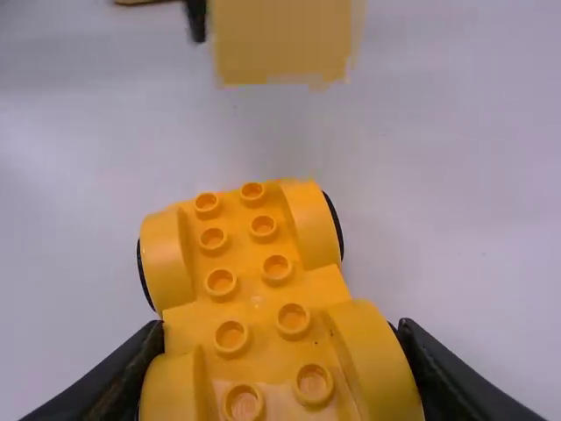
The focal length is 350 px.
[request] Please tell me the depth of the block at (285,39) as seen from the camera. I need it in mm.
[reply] The depth is 77 millimetres.
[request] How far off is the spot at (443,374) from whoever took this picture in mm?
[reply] Somewhere near 65 millimetres.
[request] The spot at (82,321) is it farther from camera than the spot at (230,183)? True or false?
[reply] False.
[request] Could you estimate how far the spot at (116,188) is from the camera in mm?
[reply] Roughly 159 millimetres.
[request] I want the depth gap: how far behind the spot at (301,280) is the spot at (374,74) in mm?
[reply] Around 114 millimetres, I think.
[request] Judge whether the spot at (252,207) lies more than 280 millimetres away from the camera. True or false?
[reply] False.
